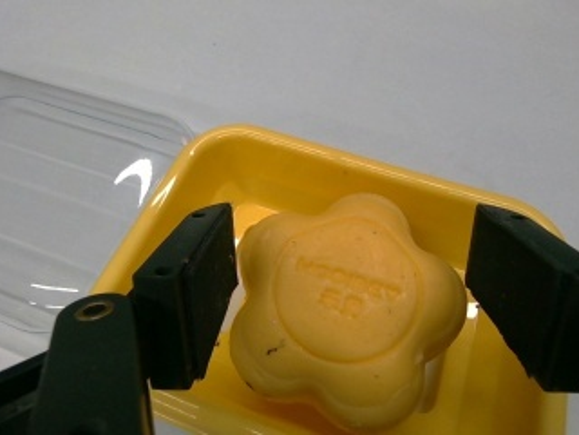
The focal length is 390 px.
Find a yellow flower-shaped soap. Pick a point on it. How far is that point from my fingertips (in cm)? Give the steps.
Where the fingertips would meet: at (348, 240), depth ≈ 11.2 cm
Yellow flower-shaped soap: at (346, 307), depth ≈ 9.7 cm
Ahead = object depth - fingertip depth = 9.7 - 11.2 = -1.5 cm
Right of the fingertips ≈ -0.2 cm
Down from the fingertips ≈ 1.6 cm
Total distance = √(ahead² + right² + down²) = √((-1.5)² + (-0.2)² + 1.6²) = 2.2 cm
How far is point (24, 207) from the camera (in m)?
0.17
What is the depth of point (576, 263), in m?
0.07
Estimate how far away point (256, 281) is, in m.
0.10
